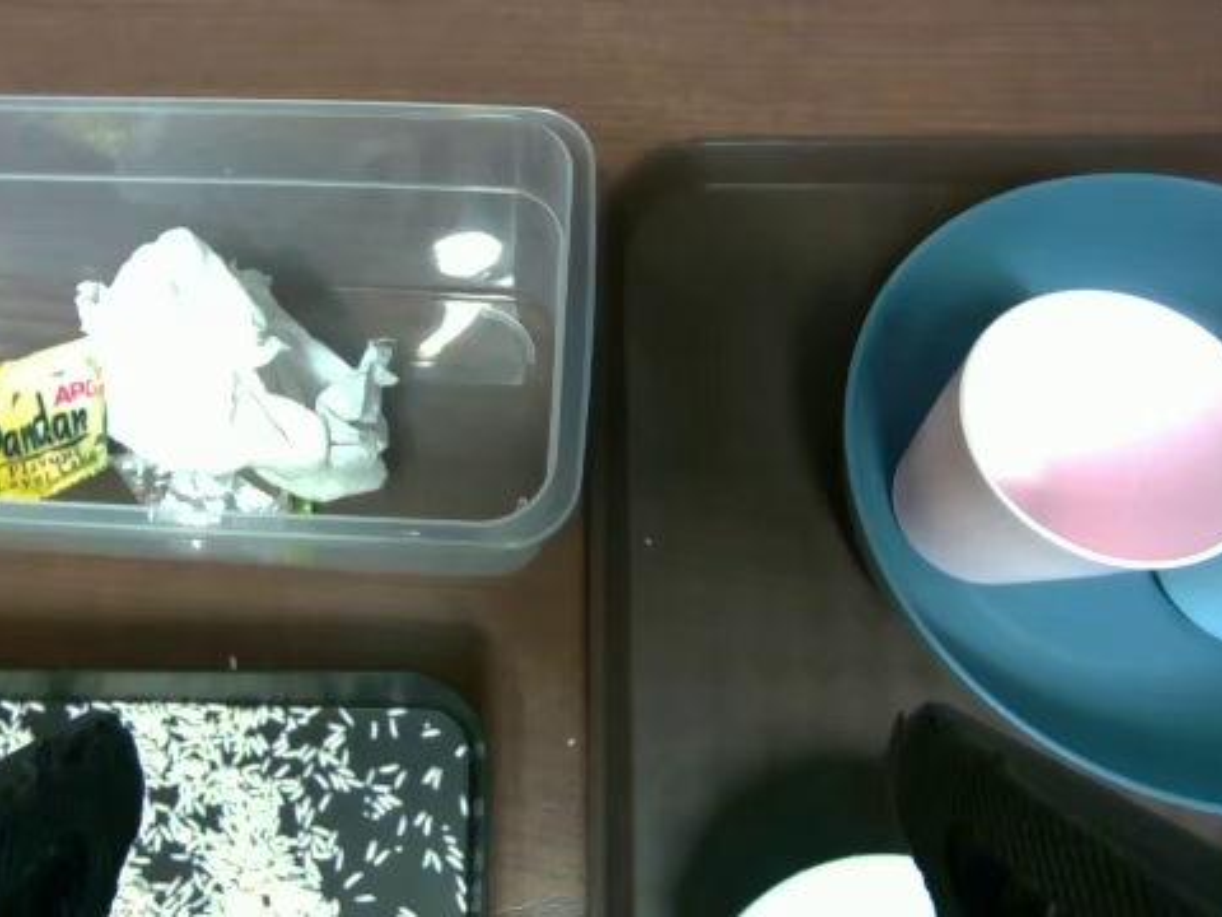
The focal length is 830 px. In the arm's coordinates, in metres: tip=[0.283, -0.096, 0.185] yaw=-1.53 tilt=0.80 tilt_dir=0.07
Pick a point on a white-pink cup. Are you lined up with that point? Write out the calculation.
White-pink cup: pixel (1088, 469)
Spot straight below the gripper: (520, 752)
Error right in the picture ≈ 0.181 m
Error up in the picture ≈ 0.085 m
Picture right, in the arm's axes = (cos(yaw), sin(yaw)) = (cos(-1.53), sin(-1.53)) = (0.041, -0.999)
Picture up, in the arm's axes = (-sin(yaw), cos(yaw)) = (0.999, 0.041)
Move = error right × picture right + error up × picture up = 0.181 × (0.041, -0.999) + 0.085 × (0.999, 0.041) = (0.092, -0.177) m
Target = tip + move = (0.283, -0.096) + (0.092, -0.177) = (0.375, -0.273) m
Length of the move = √(0.092² + (-0.177)²) = 0.199 m
Lined up (within 0.02 m)? 0.199 ≥ 0.02, so no
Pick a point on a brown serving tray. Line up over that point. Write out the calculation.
Brown serving tray: pixel (765, 663)
Spot straight below the gripper: (520, 752)
Error right in the picture ≈ 0.083 m
Error up in the picture ≈ 0.029 m
Picture right, in the arm's axes = (cos(yaw), sin(yaw)) = (cos(-1.53), sin(-1.53)) = (0.041, -0.999)
Picture up, in the arm's axes = (-sin(yaw), cos(yaw)) = (0.999, 0.041)
Move = error right × picture right + error up × picture up = 0.083 × (0.041, -0.999) + 0.029 × (0.999, 0.041) = (0.032, -0.082) m
Target = tip + move = (0.283, -0.096) + (0.032, -0.082) = (0.315, -0.178) m
Length of the move = √(0.032² + (-0.082)²) = 0.088 m
Lined up before the move (within 0.02 m)? 0.088 ≥ 0.02, so no
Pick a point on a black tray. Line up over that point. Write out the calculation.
Black tray: pixel (403, 717)
Spot straight below the gripper: (520, 752)
Error right in the picture ≈ -0.040 m
Error up in the picture ≈ 0.011 m
Picture right, in the arm's axes = (cos(yaw), sin(yaw)) = (cos(-1.53), sin(-1.53)) = (0.041, -0.999)
Picture up, in the arm's axes = (-sin(yaw), cos(yaw)) = (0.999, 0.041)
Move = error right × picture right + error up × picture up = -0.040 × (0.041, -0.999) + 0.011 × (0.999, 0.041) = (0.009, 0.040) m
Target = tip + move = (0.283, -0.096) + (0.009, 0.040) = (0.292, -0.056) m
Length of the move = √(0.009² + 0.040²) = 0.041 m
Lined up before the move (within 0.02 m)? 0.041 ≥ 0.02, so no
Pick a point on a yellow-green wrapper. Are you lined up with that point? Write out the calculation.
Yellow-green wrapper: pixel (11, 416)
Spot straight below the gripper: (520, 752)
Error right in the picture ≈ -0.190 m
Error up in the picture ≈ 0.117 m
Picture right, in the arm's axes = (cos(yaw), sin(yaw)) = (cos(-1.53), sin(-1.53)) = (0.041, -0.999)
Picture up, in the arm's axes = (-sin(yaw), cos(yaw)) = (0.999, 0.041)
Move = error right × picture right + error up × picture up = -0.190 × (0.041, -0.999) + 0.117 × (0.999, 0.041) = (0.109, 0.195) m
Target = tip + move = (0.283, -0.096) + (0.109, 0.195) = (0.392, 0.099) m
Length of the move = √(0.109² + 0.195²) = 0.223 m
Lined up (within 0.02 m)? 0.223 ≥ 0.02, so no
